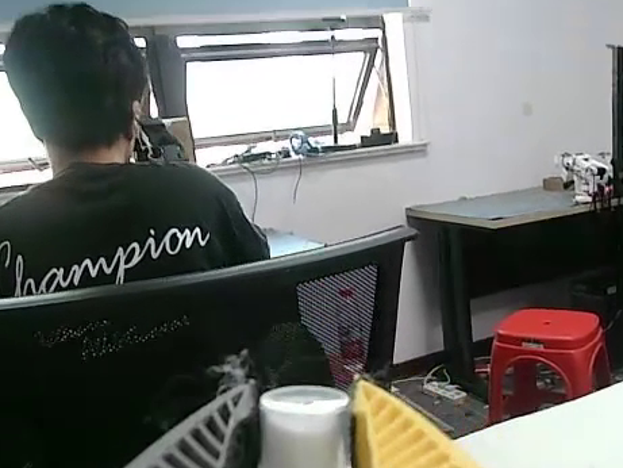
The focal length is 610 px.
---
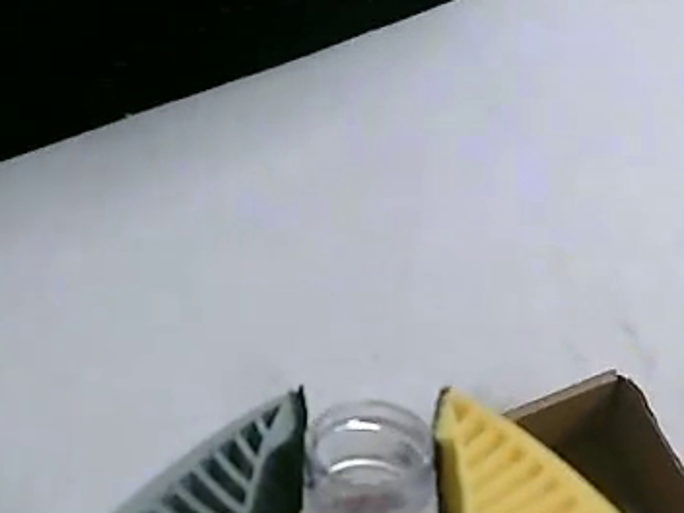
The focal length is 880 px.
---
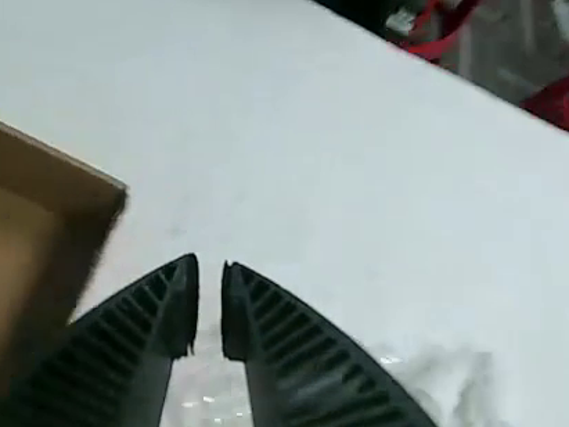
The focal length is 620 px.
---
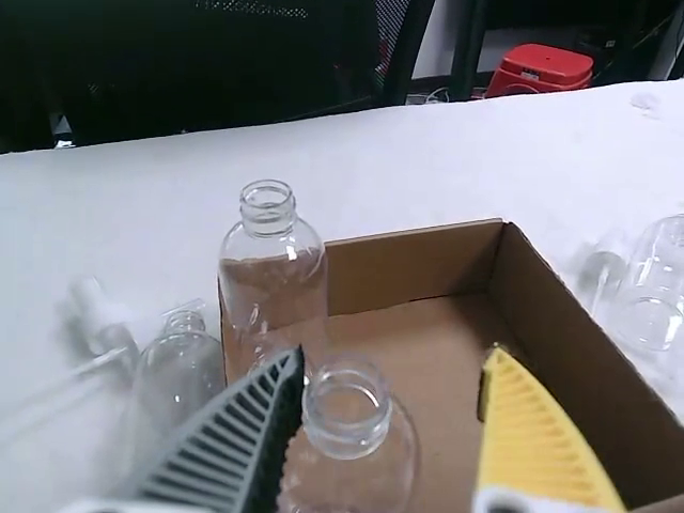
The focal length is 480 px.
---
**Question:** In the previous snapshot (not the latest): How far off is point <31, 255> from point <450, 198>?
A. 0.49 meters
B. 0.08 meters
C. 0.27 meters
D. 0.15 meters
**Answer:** C.

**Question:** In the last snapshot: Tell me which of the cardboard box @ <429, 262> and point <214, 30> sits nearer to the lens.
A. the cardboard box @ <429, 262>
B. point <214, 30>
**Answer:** A.

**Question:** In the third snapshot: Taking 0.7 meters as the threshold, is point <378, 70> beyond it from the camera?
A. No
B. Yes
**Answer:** A.

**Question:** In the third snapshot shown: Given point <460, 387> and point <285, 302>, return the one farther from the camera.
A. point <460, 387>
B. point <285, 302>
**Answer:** A.

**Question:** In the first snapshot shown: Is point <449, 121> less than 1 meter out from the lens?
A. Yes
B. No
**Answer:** B.

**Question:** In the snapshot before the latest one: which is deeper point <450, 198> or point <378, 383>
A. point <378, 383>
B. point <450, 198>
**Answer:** B.

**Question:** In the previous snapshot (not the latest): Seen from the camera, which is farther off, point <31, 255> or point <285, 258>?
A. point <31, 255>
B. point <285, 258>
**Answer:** B.

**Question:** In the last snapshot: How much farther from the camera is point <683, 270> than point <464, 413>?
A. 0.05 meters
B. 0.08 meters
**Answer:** B.

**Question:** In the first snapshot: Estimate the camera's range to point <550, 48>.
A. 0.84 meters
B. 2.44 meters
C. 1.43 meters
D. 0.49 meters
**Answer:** B.

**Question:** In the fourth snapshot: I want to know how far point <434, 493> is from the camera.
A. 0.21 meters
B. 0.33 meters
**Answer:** A.

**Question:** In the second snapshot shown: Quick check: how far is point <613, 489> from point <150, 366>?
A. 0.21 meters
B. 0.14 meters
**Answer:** A.

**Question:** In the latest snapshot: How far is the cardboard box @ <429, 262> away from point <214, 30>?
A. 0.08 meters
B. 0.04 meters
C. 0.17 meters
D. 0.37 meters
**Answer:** D.

